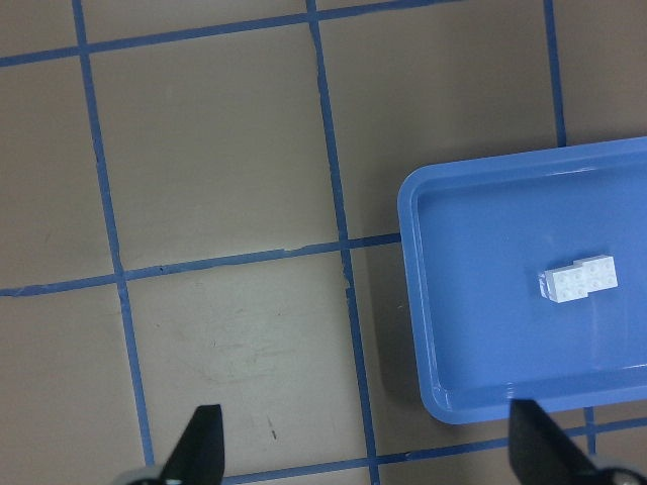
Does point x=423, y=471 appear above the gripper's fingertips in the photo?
no

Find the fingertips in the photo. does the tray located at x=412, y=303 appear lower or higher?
higher

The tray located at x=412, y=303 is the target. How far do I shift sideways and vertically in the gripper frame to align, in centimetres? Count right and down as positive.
(+7.2, +3.7)

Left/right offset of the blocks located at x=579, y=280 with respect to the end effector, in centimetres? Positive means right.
+24.3

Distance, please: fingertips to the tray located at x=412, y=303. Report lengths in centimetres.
31.8

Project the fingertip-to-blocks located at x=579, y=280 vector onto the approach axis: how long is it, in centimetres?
31.8

